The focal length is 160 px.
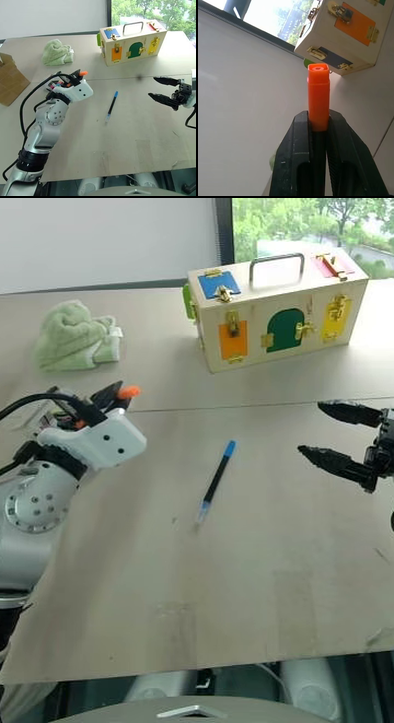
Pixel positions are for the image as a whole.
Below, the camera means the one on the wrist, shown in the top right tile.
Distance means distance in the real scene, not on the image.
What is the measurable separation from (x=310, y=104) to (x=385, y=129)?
0.566 ft

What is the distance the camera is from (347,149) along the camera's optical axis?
64 mm

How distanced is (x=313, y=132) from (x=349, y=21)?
25.7 centimetres

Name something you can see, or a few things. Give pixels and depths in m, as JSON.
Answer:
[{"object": "orange-capped pen", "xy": [318, 95], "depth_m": 0.077}]

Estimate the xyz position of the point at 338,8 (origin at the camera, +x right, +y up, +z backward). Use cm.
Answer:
(7.2, 15.2, -26.7)

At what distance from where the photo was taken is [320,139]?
7.9cm

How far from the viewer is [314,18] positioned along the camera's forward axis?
269 millimetres

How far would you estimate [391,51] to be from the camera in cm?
26.2

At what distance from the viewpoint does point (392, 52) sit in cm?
25.7

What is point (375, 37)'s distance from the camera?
0.28 m

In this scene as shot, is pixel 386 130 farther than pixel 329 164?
Yes

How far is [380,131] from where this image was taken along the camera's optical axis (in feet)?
0.70

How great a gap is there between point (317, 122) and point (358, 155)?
24 mm

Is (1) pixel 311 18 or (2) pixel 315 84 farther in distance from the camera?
(1) pixel 311 18

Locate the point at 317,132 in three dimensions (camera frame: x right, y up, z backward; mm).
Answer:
(11, -17, -80)

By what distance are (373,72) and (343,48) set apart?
0.07 metres

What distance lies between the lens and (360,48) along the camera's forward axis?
0.27 meters

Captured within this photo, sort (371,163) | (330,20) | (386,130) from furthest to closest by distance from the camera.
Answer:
(330,20), (386,130), (371,163)
